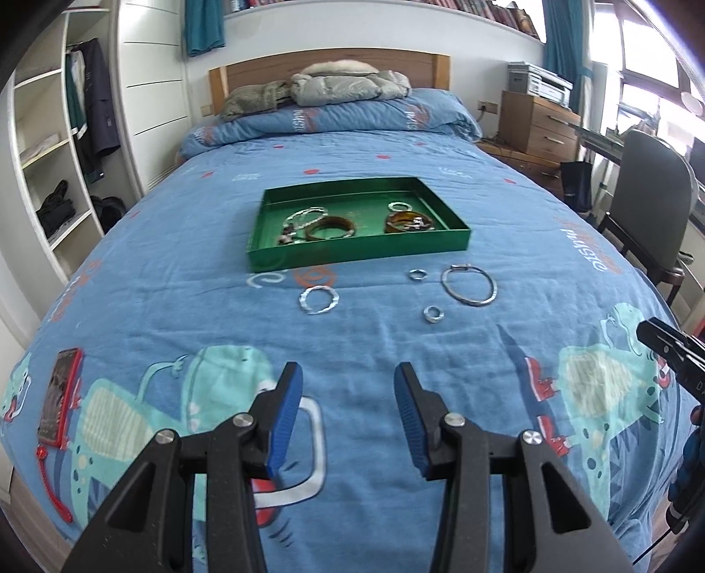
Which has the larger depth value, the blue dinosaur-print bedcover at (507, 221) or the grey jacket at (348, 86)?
the grey jacket

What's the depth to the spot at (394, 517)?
roughly 146 mm

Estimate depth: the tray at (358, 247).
roughly 331 mm

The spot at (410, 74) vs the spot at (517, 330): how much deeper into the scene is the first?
roughly 1001 mm

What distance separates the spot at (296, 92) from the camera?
roughly 991 mm

